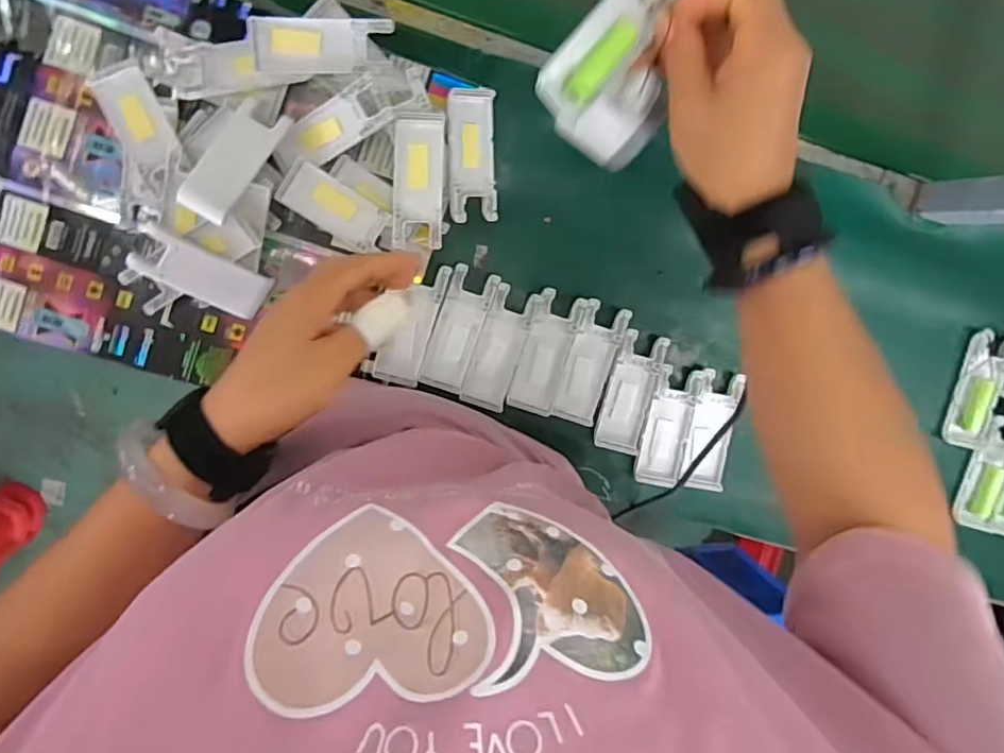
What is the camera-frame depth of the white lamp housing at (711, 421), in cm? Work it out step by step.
Edge pixels: (735, 373), (710, 492)
Physical span across the line of sight ≈ 10.7 cm
Span in the image = sqrt((735 - 710)^2 + (492 - 373)^2) = 122 px
Focal length ≈ 600 px
Depth = focal length * physical span / span in the image = 600 * 10.7 / 122 = 52.6 cm
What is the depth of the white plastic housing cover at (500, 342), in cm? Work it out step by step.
Edge pixels: (536, 294), (492, 411)
Physical span across the line of sight ≈ 10.7 cm
Span in the image = sqrt((536 - 492)^2 + (411 - 294)^2) = 125 px
Depth = focal length * physical span / span in the image = 600 * 10.7 / 125 = 51.4 cm
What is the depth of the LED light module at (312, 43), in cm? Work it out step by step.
Edge pixels: (247, 27), (394, 30)
Physical span across the line of sight ≈ 11.1 cm
Span in the image = sqrt((394 - 247)^2 + (30 - 27)^2) = 147 px
Depth = focal length * physical span / span in the image = 600 * 11.1 / 147 = 45.3 cm
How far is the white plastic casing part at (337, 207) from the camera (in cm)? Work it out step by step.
Edge pixels: (285, 177), (377, 239)
Physical span across the line of sight ≈ 9.1 cm
Span in the image = sqrt((377 - 285)^2 + (239 - 177)^2) = 111 px
Depth = focal length * physical span / span in the image = 600 * 9.1 / 111 = 49.2 cm
